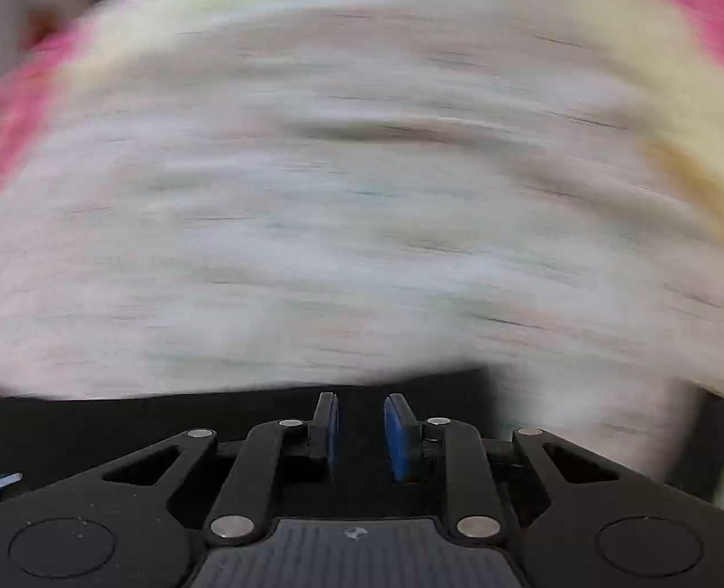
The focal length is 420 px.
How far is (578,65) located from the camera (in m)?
0.31

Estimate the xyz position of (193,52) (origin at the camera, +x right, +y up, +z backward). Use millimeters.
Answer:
(-216, 311, -443)

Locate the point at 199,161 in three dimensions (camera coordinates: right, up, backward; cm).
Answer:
(-16.4, 13.4, -38.7)

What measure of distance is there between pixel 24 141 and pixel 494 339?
2.767ft

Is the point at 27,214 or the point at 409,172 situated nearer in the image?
the point at 409,172

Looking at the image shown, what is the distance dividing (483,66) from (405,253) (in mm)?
204

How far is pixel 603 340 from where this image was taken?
0.764 feet

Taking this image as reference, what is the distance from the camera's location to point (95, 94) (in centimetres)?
50.2

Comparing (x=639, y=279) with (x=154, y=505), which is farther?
(x=639, y=279)

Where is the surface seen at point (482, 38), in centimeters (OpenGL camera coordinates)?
(11.9, 25.2, -34.6)

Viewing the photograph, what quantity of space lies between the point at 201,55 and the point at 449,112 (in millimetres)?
334

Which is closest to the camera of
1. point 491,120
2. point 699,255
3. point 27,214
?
point 699,255

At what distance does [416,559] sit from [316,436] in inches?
1.87

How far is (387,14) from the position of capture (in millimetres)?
368

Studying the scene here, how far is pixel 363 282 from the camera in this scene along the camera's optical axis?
0.29m

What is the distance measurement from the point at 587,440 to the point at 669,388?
2.75 inches

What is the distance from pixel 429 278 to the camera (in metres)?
0.28

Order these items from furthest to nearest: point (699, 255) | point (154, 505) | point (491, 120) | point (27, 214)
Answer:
point (27, 214) > point (491, 120) > point (699, 255) > point (154, 505)

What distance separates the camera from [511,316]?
0.25 metres

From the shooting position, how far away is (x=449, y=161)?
31.6 cm

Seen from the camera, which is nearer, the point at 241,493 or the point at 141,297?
the point at 241,493

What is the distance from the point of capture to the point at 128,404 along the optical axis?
29.6 centimetres
